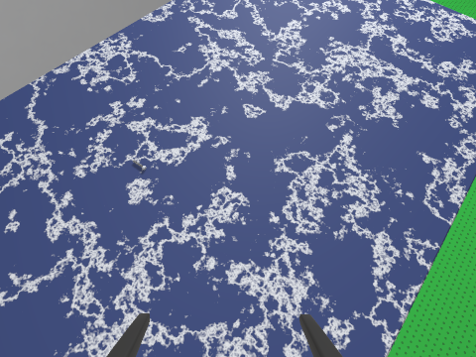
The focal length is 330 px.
The horizontal and vertical correction to target the surface at (432,117) is 292 mm to the right and 131 mm up.
From the fingertips, the distance to the surface at (224,103) comes to 333 mm.
Only counting the approach direction, the surface at (432,117) is forward of the fingertip plane by 304 mm.
